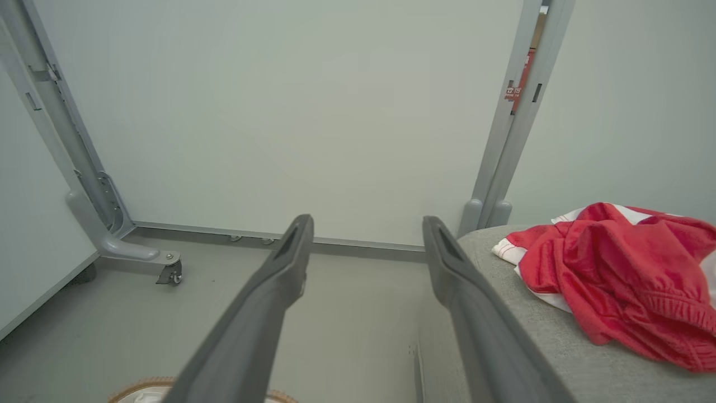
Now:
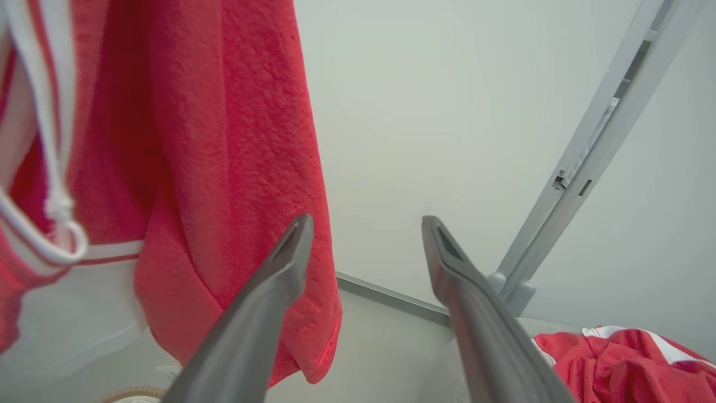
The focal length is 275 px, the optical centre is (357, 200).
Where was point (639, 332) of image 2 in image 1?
[602, 205]
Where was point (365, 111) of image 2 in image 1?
[305, 65]
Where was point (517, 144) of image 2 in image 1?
[462, 64]
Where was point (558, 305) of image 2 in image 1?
[536, 216]
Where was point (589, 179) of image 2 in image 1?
[539, 83]
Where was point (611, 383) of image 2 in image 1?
[579, 252]
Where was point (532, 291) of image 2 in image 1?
[509, 208]
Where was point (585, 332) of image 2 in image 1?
[554, 221]
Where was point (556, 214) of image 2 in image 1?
[515, 127]
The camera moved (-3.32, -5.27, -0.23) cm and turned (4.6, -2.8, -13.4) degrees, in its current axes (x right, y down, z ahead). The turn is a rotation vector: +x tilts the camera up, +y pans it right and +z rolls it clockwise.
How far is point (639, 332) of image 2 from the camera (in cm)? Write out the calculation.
Same point in image 1: (602, 205)
Lens distortion: too large to triangulate
Depth ≈ 29.1 cm
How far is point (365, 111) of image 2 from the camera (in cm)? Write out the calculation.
Same point in image 1: (305, 65)
Lens distortion: small
Corrected for the turn = (305, 65) rotated by (-4.6, 2.8, 13.4) degrees = (349, 85)
Shift in y = 85 − 111 = -26 px
Pixels from centre = 85 − 200 = -115 px
Depth = (focal length × move down − pixels from centre × move ahead) ÷ shift = (275 × (-5.27) − (-115) × (-0.23)) ÷ (-26) = (-1449.25 − 26.45) ÷ (-26) = -1475.7 ÷ (-26) = 56.8 cm
